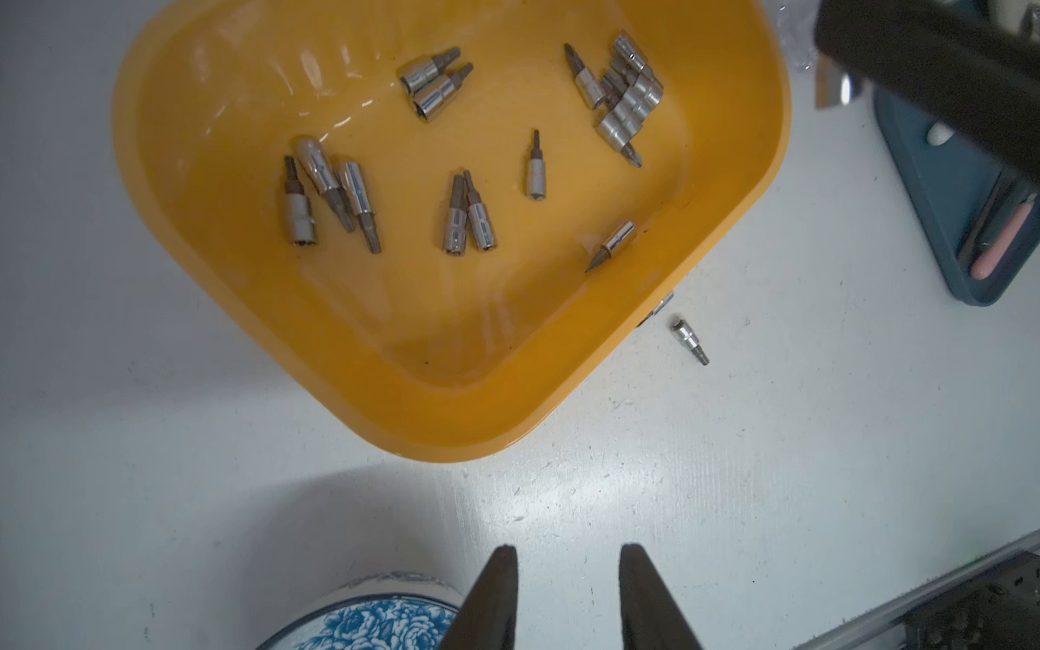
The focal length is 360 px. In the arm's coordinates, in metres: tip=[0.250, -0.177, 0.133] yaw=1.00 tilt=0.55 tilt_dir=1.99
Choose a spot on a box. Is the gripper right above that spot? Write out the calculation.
Box: pixel (428, 445)
Spot straight below the gripper: (470, 430)
Offset right in the image ≈ -0.025 m
Offset up in the image ≈ 0.013 m (measured in the arm's xy plane; from this camera angle, the point appears below the landing spot)
Image right, in the arm's axes = (cos(yaw), sin(yaw)) = (cos(1.00), sin(1.00)) = (0.540, 0.841)
Image up, in the arm's axes = (-sin(yaw), cos(yaw)) = (-0.841, 0.540)
Move = offset right × image right + offset up × image up = -0.025 × (0.540, 0.841) + 0.013 × (-0.841, 0.540) = (-0.024, -0.014) m
Goal = tip + move = (0.250, -0.177) + (-0.024, -0.014) = (0.226, -0.191) m
Length of the move = √((-0.024)² + (-0.014)²) = 0.028 m
Lined up (within 0.02 m)? 0.028 ≥ 0.02, so no
